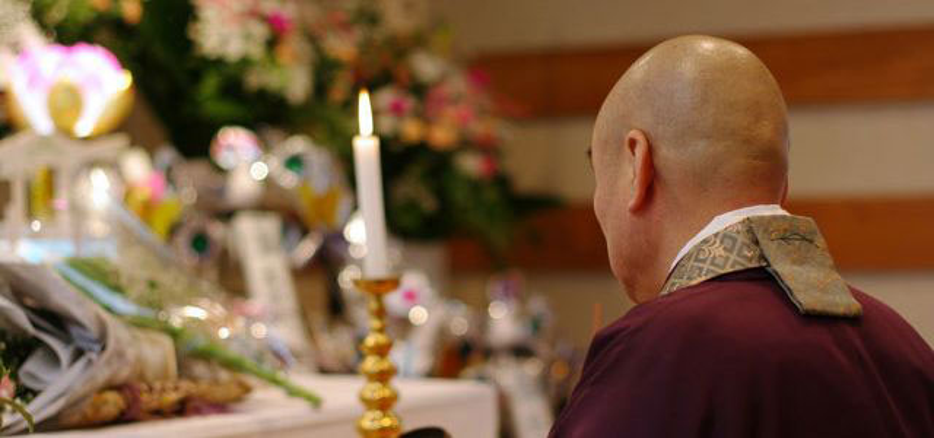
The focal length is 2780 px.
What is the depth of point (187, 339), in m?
3.23
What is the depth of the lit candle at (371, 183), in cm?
269.1
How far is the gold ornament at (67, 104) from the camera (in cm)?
387.2
